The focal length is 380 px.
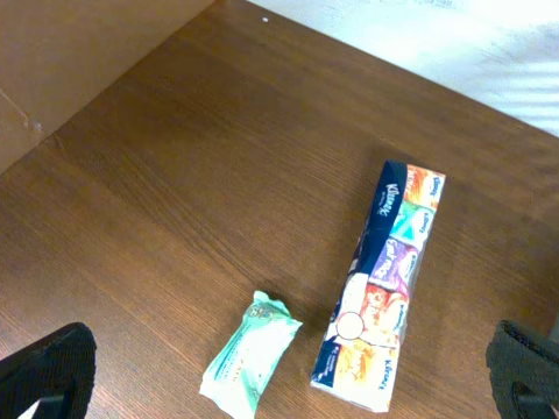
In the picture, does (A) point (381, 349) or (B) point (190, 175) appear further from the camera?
(B) point (190, 175)

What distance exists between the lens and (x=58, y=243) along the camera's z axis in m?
0.50

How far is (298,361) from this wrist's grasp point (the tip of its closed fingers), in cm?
33.7

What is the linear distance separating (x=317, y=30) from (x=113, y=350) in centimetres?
57.6

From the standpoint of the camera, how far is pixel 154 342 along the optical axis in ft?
1.41

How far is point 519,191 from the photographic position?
0.48 metres

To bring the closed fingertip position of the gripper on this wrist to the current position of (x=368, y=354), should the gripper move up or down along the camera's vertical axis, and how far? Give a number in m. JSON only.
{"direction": "down", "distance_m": 0.102}

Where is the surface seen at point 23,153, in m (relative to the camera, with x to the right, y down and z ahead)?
(-0.369, -0.082, 0.571)

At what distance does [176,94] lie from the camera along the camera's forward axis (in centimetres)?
60.7

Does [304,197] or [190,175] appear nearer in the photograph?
[304,197]

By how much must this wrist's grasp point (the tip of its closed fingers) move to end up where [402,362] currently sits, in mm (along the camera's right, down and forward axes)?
(126, 130, 299)

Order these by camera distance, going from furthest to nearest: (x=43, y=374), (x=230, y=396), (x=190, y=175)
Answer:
(x=190, y=175)
(x=230, y=396)
(x=43, y=374)

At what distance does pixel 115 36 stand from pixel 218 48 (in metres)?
0.16

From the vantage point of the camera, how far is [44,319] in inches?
17.82

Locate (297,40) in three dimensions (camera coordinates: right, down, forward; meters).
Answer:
(0.032, -0.290, 0.646)

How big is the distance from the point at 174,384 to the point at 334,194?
11.44 inches

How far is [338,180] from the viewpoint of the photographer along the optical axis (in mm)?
507

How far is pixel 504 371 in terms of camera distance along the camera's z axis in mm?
86

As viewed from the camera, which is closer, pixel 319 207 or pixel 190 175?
pixel 319 207

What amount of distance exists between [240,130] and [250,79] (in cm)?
10.5

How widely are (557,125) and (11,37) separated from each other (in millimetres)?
725

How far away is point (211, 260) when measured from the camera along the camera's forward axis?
1.540 feet

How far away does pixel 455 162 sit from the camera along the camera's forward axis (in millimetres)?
506

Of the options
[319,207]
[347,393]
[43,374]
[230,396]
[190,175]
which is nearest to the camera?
[43,374]

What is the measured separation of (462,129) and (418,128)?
64 mm

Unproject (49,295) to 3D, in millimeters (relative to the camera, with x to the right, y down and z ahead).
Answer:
(-272, 102, 466)

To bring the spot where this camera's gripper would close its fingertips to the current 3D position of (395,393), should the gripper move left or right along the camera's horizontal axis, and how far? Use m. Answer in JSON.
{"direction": "right", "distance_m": 0.114}
